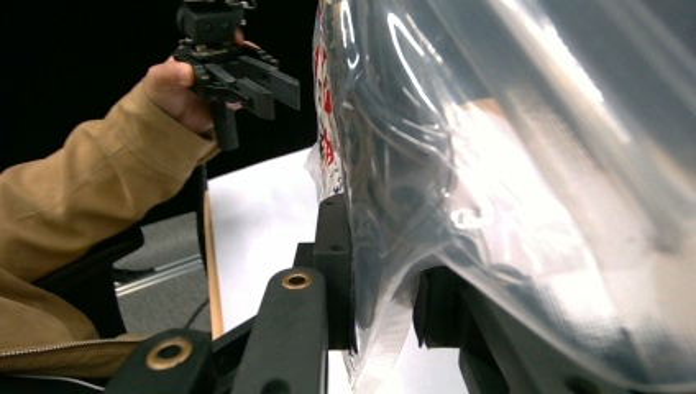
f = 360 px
Input: So how far away from us is the surface at (25, 204) in this picture? Round it.
Output: ~39 cm.
Input: checking depth order, the surface at (189, 148) or the surface at (43, 91) nearer the camera?
Output: The surface at (189, 148).
Input: What is the true 3D distance from the surface at (189, 148) to the surface at (176, 233)? Round it.
Output: ~144 cm.
